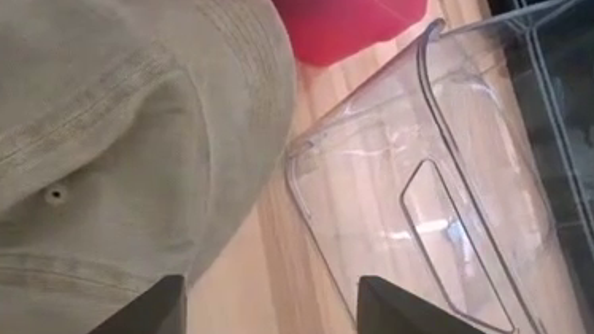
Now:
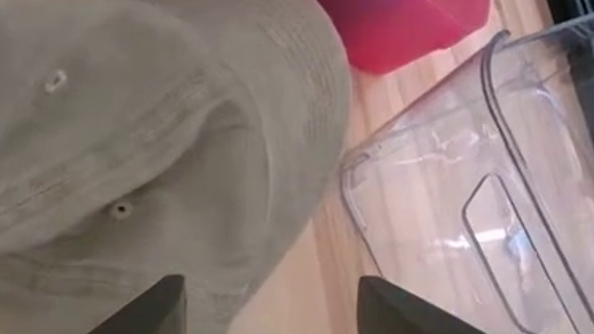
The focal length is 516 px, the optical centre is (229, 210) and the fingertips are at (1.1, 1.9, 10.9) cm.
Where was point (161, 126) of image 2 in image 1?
[96, 108]
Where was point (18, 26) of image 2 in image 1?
out of view
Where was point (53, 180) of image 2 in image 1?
out of view
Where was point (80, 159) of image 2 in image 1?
[9, 142]
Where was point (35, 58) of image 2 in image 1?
out of view
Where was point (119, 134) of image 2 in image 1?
[52, 116]
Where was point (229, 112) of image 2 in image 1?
[168, 95]
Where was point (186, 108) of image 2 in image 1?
[123, 91]
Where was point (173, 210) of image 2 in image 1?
[111, 196]
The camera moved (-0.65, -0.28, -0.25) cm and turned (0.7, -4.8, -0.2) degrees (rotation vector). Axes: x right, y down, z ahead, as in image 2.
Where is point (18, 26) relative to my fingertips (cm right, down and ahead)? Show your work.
In image 1: out of view, so can't triangulate
Estimated depth ≈ 14.6 cm
Right of the camera = (x - centre x) · depth / focal length = (18 - 229) · 14.6 / 516 = -6.0 cm
Down from the camera = (y - centre y) · depth / focal length = (26 - 210) · 14.6 / 516 = -5.2 cm
From the fingertips = (right, down, depth) - fingertips = (-6.0, -5.2, 14.6) - (1.1, 1.9, 10.9) = (-7.1, -7.1, 3.7) cm
Is that point where the fingertips would close? no
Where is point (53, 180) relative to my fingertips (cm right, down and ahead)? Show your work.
In image 1: out of view, so can't triangulate
Estimated depth ≈ 15.5 cm
Right of the camera = (x - centre x) · depth / focal length = (53 - 229) · 15.5 / 516 = -5.3 cm
Down from the camera = (y - centre y) · depth / focal length = (180 - 210) · 15.5 / 516 = -0.9 cm
From the fingertips = (right, down, depth) - fingertips = (-5.3, -0.9, 15.5) - (1.1, 1.9, 10.9) = (-6.4, -2.8, 4.6) cm
Is that point where the fingertips would close? no
